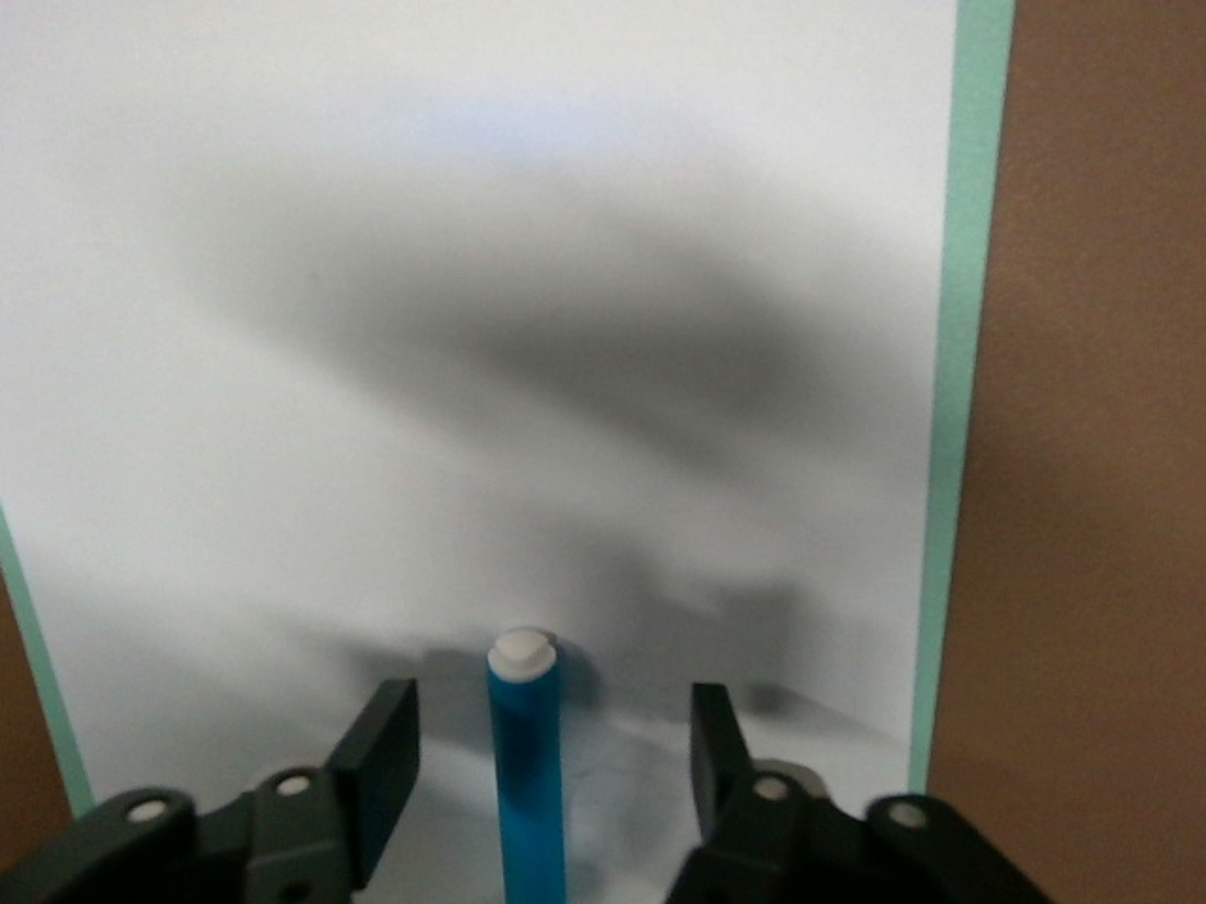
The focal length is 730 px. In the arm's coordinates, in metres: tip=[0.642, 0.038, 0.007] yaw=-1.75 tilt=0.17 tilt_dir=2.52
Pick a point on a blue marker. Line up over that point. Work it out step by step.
Blue marker: pixel (528, 793)
Going straight down, the gripper lands at: (559, 720)
Offset right in the picture ≈ -0.006 m
Offset up in the picture ≈ -0.015 m
Picture right, in the arm's axes = (cos(yaw), sin(yaw)) = (cos(-1.75), sin(-1.75)) = (-0.178, -0.984)
Picture up, in the arm's axes = (-sin(yaw), cos(yaw)) = (0.984, -0.178)
Move = offset right × picture right + offset up × picture up = -0.006 × (-0.178, -0.984) + (-0.015) × (0.984, -0.178) = (-0.014, 0.009) m
Goal = tip + move = (0.642, 0.038) + (-0.014, 0.009) = (0.628, 0.047) m
Length of the move = √((-0.014)² + 0.009²) = 0.017 m
Lined up to begin with (within 0.02 m)? 0.017 < 0.02, so yes
